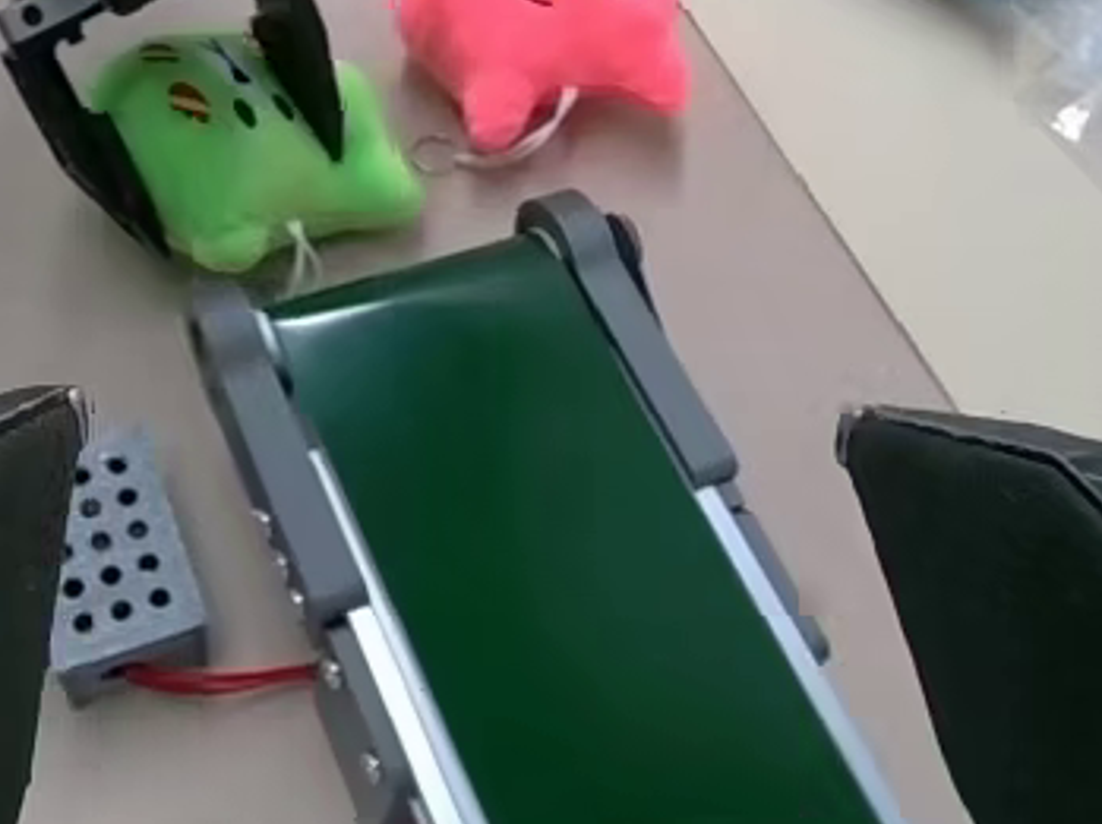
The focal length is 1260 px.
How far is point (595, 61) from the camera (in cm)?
40.5
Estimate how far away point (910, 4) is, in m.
0.487
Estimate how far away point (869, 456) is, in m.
0.101
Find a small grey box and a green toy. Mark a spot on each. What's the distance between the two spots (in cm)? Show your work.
Small grey box: at (131, 607), depth ≈ 30.6 cm
Green toy: at (238, 175), depth ≈ 36.4 cm
Difference across the image ≈ 11.6 cm
Depth difference = 36.4 − 30.6 = 5.8 cm
Total distance = √(difference across the image² + depth difference²) = √(11.6² + 5.8²) = 13.0 cm
